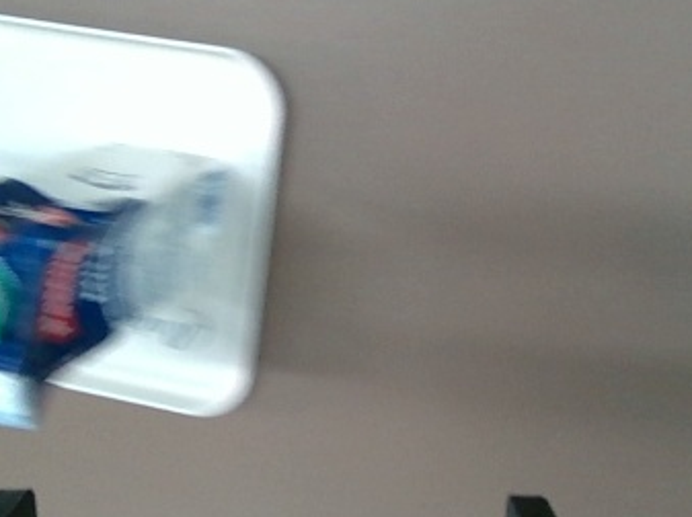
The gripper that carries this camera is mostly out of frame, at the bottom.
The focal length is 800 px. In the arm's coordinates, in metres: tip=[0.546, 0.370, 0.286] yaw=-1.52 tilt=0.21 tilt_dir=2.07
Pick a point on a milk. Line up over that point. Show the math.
Milk: pixel (29, 296)
Where the gripper would land: (403, 229)
Error right in the picture ≈ -0.118 m
Error up in the picture ≈ 0.011 m (measured parallel to the ground, though from here the point appears below the landing spot)
Picture right, in the arm's axes = (cos(yaw), sin(yaw)) = (cos(-1.52), sin(-1.52)) = (0.051, -0.999)
Picture up, in the arm's axes = (-sin(yaw), cos(yaw)) = (0.999, 0.051)
Move = error right × picture right + error up × picture up = -0.118 × (0.051, -0.999) + 0.011 × (0.999, 0.051) = (0.005, 0.118) m
New position = tip + move = (0.546, 0.370) + (0.005, 0.118) = (0.551, 0.488) m
Distance to move = √(0.005² + 0.118²) = 0.118 m
Lined up already (within 0.02 m)? 0.118 ≥ 0.02, so no
